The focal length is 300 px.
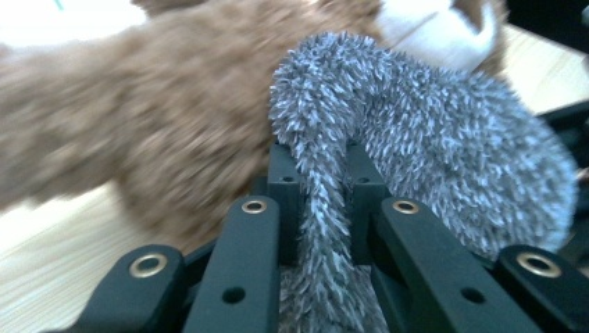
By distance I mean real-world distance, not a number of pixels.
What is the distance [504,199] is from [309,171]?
6.7cm

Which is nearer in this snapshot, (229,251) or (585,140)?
(229,251)

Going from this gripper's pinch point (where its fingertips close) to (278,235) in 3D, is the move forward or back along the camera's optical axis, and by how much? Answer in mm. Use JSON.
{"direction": "back", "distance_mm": 40}

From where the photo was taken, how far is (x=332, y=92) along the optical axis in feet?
0.337

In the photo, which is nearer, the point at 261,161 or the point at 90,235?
the point at 261,161

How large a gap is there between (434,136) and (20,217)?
237 mm

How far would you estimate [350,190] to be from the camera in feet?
0.281

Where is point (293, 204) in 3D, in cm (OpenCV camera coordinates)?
(0.0, 1.0, 8.3)

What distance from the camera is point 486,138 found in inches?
4.14

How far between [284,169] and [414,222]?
0.038 metres

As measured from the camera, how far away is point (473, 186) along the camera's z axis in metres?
0.101

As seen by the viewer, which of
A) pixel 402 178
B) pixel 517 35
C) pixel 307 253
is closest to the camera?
pixel 307 253

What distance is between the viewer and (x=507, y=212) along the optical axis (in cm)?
9.8

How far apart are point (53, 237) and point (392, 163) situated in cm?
19.7

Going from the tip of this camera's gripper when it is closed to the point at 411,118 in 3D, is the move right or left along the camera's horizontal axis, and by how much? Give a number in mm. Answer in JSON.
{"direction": "right", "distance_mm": 39}

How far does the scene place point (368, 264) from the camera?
0.280 ft

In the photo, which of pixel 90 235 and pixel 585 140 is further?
pixel 90 235

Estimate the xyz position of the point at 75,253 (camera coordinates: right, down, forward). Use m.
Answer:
(-0.127, 0.050, 0.174)

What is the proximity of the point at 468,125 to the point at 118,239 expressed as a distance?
0.630ft

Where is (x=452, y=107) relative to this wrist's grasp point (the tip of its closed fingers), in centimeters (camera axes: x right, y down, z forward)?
(5.4, -1.7, 0.4)

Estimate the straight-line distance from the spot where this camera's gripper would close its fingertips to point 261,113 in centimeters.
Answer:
2.2

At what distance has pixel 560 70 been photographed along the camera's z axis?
1.014 feet

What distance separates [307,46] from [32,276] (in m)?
0.190

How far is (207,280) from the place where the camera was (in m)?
0.054

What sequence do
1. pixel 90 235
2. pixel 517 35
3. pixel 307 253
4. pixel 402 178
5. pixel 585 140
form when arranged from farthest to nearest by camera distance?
pixel 517 35
pixel 90 235
pixel 585 140
pixel 402 178
pixel 307 253

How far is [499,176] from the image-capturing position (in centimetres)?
10.1

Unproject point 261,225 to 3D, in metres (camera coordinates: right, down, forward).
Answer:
(-0.008, 0.014, 0.070)
